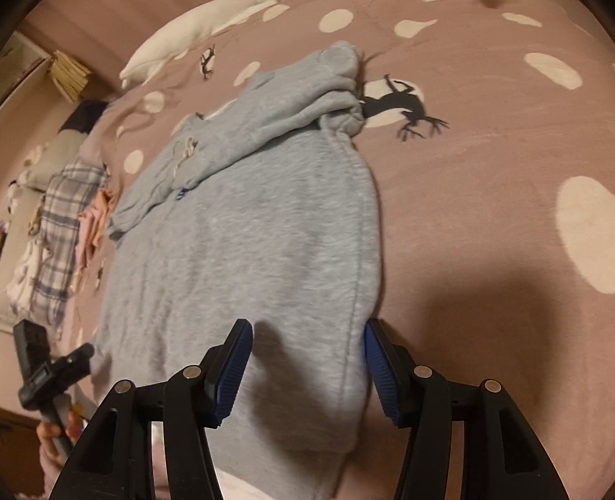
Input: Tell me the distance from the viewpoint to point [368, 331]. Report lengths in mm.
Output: 97 mm.
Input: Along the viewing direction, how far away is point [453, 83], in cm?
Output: 14 cm.
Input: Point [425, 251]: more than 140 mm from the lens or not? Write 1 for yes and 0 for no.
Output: 0
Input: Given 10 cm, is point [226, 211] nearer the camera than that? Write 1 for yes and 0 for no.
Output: 0
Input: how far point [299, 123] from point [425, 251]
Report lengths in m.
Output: 0.14 m.
